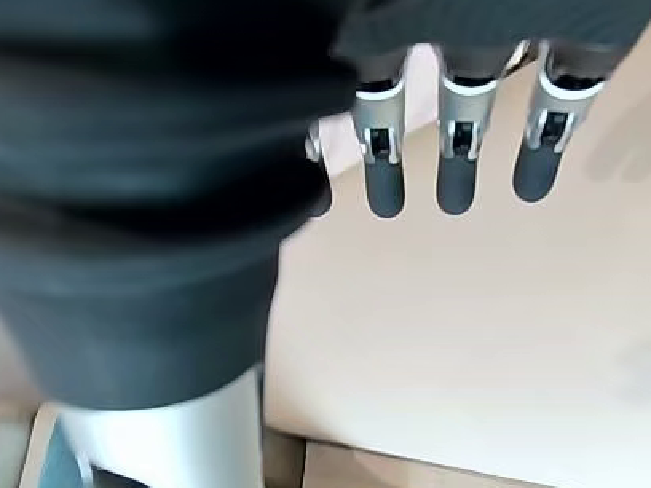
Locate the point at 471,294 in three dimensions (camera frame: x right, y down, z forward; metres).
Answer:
(0.090, 0.031, 0.302)

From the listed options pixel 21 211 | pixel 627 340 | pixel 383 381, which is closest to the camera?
pixel 21 211

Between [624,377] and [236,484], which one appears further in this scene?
[624,377]

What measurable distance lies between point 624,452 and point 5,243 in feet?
0.952

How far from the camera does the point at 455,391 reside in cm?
32.5

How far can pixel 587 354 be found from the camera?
245mm

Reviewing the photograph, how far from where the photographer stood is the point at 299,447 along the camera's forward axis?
0.599 metres

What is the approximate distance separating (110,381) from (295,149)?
0.116 ft

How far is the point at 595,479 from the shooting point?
26.9 centimetres

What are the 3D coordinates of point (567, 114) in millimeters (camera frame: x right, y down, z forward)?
(63, -33, 132)

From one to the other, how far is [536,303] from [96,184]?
0.259m

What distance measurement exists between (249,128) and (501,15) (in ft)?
0.120

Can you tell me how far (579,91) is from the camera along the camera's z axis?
4.78 inches

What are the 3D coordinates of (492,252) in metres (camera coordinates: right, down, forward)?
(0.098, 0.005, 0.292)

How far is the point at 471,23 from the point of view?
2.70 inches

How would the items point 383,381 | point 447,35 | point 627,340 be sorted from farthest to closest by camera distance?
1. point 383,381
2. point 627,340
3. point 447,35

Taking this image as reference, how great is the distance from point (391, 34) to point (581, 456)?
283 mm

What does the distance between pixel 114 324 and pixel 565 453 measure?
298mm

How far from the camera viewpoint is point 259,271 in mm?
61

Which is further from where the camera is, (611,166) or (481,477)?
(481,477)

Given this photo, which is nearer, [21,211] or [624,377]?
[21,211]

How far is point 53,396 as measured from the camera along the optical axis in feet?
0.213

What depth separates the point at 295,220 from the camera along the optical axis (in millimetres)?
61
